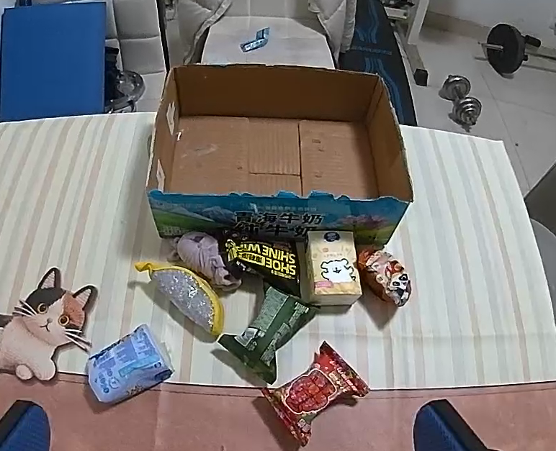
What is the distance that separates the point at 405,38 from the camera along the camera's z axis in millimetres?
2077

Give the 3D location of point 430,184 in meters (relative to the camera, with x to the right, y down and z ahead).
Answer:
(0.214, -0.061, 0.600)

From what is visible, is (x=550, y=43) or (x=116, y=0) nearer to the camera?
(x=116, y=0)

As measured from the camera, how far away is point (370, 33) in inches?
71.08

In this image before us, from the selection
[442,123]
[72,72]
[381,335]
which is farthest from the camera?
[442,123]

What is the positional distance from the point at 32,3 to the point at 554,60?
281.8 centimetres

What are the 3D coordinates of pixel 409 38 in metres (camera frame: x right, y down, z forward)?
(0.672, -0.956, 2.043)

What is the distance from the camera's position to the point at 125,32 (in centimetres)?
106.5

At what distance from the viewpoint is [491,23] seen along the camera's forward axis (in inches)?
88.37

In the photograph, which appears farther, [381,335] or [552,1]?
[552,1]

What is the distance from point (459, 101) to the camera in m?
1.857

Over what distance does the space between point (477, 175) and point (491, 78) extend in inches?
72.91

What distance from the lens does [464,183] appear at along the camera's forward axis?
0.610m

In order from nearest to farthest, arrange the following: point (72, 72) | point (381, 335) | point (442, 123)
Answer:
1. point (381, 335)
2. point (72, 72)
3. point (442, 123)

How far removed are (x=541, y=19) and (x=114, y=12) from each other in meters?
2.452

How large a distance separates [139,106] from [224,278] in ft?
2.609

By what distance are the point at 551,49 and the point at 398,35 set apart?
1.197 meters

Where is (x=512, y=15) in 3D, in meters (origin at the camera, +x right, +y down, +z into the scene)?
(1.413, -1.291, 2.177)

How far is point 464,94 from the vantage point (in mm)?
1892

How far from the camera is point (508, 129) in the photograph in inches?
74.10

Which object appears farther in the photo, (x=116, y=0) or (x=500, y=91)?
(x=500, y=91)

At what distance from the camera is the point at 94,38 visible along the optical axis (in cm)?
94.1

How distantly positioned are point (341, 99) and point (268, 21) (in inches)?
33.20
